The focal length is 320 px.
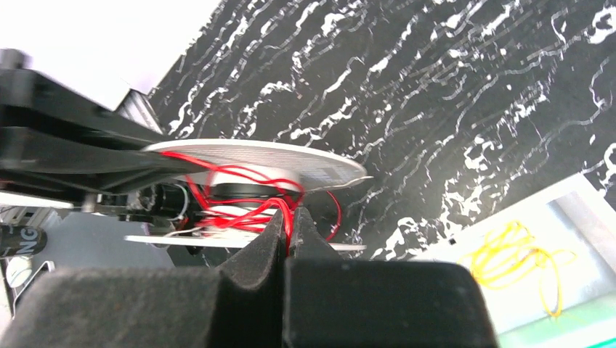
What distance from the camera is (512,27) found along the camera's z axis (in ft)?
1.285

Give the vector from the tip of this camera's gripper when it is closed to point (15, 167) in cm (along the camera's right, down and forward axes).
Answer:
(-14.4, -2.2, 1.2)

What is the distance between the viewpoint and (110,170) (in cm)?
20.2

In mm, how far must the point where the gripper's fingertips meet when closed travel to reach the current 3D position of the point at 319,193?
315

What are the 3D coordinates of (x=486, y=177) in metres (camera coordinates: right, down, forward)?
(0.212, 0.000, 0.373)

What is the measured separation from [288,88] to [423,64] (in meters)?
0.215

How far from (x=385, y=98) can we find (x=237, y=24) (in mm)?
349

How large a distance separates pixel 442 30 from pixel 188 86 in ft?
1.558

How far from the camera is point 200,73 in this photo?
24.68 inches

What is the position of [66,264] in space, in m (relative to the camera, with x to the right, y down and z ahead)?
(-0.549, 0.198, 0.706)

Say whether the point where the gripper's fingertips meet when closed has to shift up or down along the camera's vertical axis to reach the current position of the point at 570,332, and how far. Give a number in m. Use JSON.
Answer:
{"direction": "down", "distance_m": 0.111}

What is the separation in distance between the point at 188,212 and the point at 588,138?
0.569 metres

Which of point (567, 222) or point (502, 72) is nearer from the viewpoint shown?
point (567, 222)

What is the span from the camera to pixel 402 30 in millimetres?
455

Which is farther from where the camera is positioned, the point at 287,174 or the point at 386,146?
the point at 386,146

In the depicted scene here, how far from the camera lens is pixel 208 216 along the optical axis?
0.857ft

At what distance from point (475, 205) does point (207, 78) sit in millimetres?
518

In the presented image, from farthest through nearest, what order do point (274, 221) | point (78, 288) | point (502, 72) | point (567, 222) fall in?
1. point (502, 72)
2. point (567, 222)
3. point (274, 221)
4. point (78, 288)

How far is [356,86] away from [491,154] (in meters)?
0.207

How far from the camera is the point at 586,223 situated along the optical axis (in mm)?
297

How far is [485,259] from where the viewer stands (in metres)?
0.354

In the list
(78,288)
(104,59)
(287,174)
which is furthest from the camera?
(104,59)

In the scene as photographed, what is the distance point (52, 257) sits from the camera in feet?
2.402

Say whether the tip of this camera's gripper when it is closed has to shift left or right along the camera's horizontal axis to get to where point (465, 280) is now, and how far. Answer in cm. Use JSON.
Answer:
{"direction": "right", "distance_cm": 2.5}

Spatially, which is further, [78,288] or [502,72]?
[502,72]

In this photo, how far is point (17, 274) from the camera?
75.1 centimetres

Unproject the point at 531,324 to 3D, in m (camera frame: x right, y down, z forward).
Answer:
(0.229, 0.151, 0.319)
